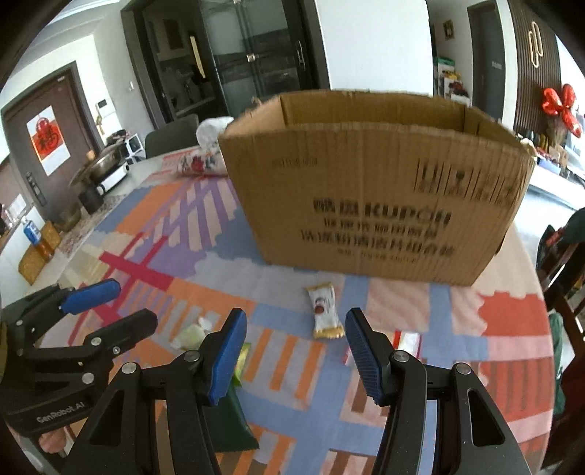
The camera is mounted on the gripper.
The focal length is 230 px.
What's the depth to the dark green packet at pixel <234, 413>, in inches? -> 5.3 in
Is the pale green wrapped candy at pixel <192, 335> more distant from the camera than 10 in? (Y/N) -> N
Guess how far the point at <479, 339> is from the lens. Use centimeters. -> 14.4 cm
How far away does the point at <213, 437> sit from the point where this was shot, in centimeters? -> 12.2 cm
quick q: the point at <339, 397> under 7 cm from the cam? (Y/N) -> N
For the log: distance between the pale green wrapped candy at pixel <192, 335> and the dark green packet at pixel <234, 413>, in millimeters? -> 92 mm
